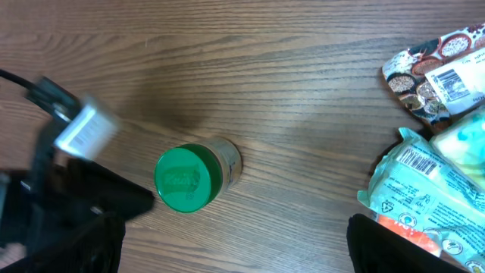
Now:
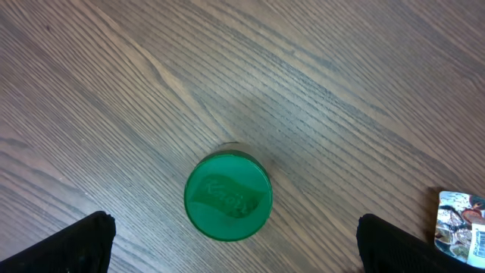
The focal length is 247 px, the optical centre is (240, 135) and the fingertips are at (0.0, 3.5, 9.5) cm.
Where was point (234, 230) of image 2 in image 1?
[198, 200]
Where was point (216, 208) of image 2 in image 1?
[179, 191]
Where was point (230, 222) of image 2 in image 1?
[192, 195]
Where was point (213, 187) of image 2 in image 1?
[170, 178]
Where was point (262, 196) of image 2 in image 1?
[198, 166]
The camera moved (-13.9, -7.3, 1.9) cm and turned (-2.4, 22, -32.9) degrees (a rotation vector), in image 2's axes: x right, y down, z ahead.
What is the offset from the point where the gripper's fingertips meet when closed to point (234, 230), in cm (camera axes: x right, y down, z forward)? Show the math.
In image 1: (198, 200)
Lens distortion: small
With the camera's turn undone = (198, 200) rotated by (2.4, -22, 32.9) degrees = (61, 132)
Parallax in x = 61 - 234 = -173 px
Pixels from centre = 61 - 240 = -179 px
Depth = (focal length · move right - pixels from centre · move ahead) / parallax = (247 · (-13.9) - (-179) · 1.9) / (-173) = (-3433.3 - (-340.1)) / (-173) = -3093.2 / (-173) = 17.9 cm
Right of the camera = (x - centre x) · depth / focal length = (234 - 240) · 17.9 / 247 = -0.4 cm
Down from the camera = (y - centre y) · depth / focal length = (230 - 135) · 17.9 / 247 = 6.9 cm
Offset = (right, down, depth) - fingertips = (-0.4, 6.9, 17.9) - (0.0, 3.5, 9.5) = (-0.4, 3.4, 8.4) cm
Between the fingers? no
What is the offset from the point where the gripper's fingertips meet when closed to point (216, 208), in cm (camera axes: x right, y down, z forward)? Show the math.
In image 1: (179, 191)
Lens distortion: small
With the camera's turn undone = (179, 191) rotated by (2.4, -22, 32.9) degrees = (43, 110)
Parallax in x = 43 - 216 = -173 px
Pixels from centre = 43 - 240 = -197 px
Depth = (focal length · move right - pixels from centre · move ahead) / parallax = (247 · (-13.9) - (-197) · 1.9) / (-173) = (-3433.3 - (-374.3)) / (-173) = -3059 / (-173) = 17.7 cm
Right of the camera = (x - centre x) · depth / focal length = (216 - 240) · 17.7 / 247 = -1.7 cm
Down from the camera = (y - centre y) · depth / focal length = (208 - 135) · 17.7 / 247 = 5.2 cm
Offset = (right, down, depth) - fingertips = (-1.7, 5.2, 17.7) - (0.0, 3.5, 9.5) = (-1.7, 1.7, 8.2) cm
Between the fingers? no
